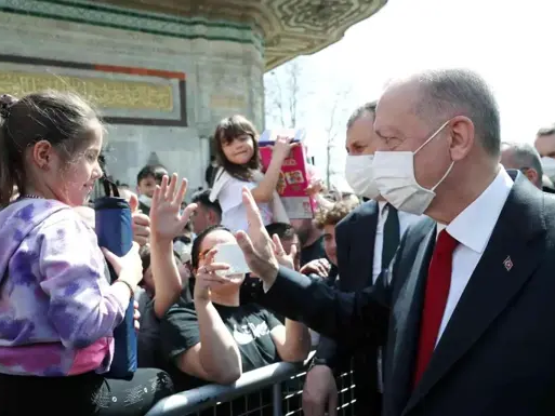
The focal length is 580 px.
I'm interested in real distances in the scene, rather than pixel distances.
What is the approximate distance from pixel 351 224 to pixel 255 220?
0.70 metres

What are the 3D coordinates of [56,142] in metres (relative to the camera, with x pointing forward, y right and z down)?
(1.74, -0.67, -0.20)

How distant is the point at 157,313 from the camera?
2.40 m

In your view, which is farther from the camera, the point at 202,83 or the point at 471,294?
the point at 202,83

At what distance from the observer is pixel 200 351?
2.10m

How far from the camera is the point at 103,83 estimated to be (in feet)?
30.4

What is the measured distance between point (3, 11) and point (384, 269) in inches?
317

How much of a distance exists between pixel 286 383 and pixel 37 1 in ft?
26.6

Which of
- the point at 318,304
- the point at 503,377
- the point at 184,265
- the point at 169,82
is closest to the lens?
the point at 503,377

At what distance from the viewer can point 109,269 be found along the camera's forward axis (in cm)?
179

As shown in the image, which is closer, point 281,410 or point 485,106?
point 485,106

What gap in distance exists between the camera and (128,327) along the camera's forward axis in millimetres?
1763

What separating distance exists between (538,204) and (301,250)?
8.67 ft

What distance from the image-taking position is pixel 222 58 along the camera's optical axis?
10.5 metres

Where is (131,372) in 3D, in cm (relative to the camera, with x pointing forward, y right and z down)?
(177, -45, 51)

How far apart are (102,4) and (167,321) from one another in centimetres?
827

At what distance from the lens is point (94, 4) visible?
362 inches

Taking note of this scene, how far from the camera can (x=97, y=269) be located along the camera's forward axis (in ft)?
5.20

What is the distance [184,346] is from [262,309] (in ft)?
1.87

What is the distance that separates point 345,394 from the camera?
106 inches

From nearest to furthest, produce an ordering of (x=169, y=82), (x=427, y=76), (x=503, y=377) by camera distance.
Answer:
(x=503, y=377)
(x=427, y=76)
(x=169, y=82)

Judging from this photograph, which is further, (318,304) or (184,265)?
(184,265)

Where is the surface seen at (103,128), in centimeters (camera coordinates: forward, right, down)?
(191, -58, -27)
